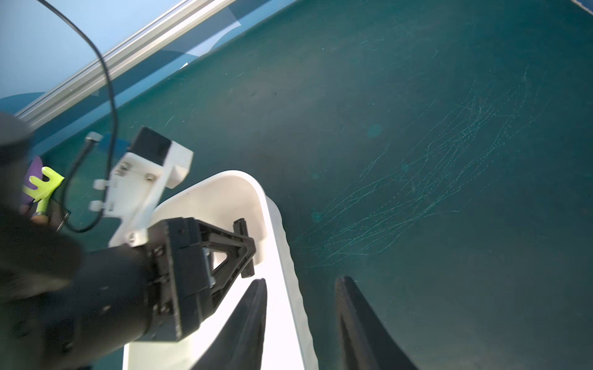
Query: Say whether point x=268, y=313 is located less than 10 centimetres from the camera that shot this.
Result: Nope.
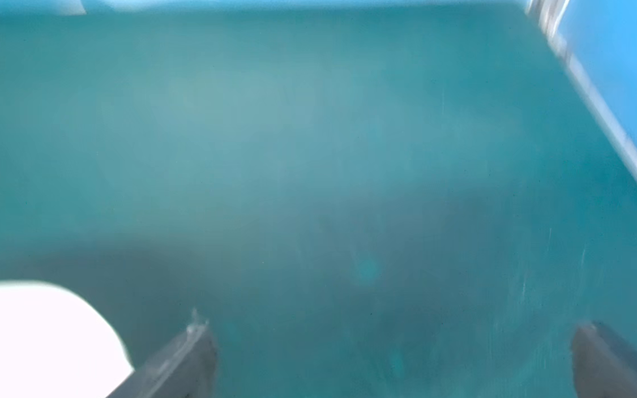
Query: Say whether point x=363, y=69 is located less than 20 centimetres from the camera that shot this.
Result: Nope.
